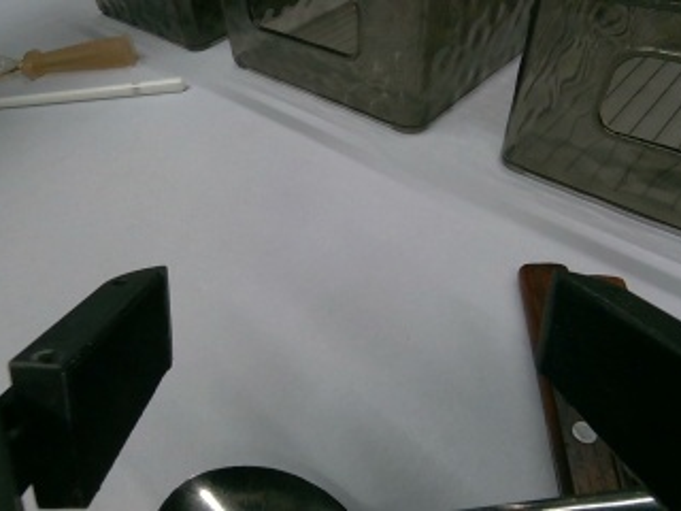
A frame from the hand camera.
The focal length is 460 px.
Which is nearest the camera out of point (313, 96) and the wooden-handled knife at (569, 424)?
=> The wooden-handled knife at (569, 424).
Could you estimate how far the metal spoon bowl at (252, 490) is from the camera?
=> About 12 cm.
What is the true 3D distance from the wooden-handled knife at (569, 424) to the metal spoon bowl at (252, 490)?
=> About 9 cm.
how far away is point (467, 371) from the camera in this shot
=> About 14 cm.
